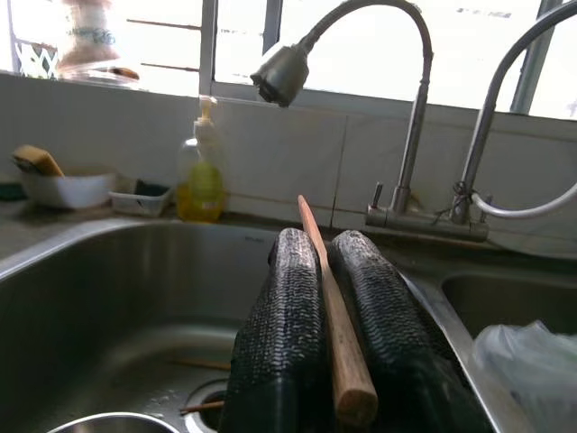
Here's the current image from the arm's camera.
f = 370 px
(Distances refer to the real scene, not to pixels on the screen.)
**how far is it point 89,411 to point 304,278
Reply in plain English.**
approx 51.7 centimeters

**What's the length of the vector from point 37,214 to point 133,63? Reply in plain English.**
About 49.5 centimeters, straight-line.

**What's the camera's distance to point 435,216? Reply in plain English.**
I'd say 50.7 centimeters.

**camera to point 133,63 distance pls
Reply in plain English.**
87.0 centimeters from the camera.

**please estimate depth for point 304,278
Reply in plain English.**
Approximately 7.0 centimeters.

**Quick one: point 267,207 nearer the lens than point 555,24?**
No.

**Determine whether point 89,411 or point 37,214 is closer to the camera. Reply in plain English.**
Closer: point 89,411

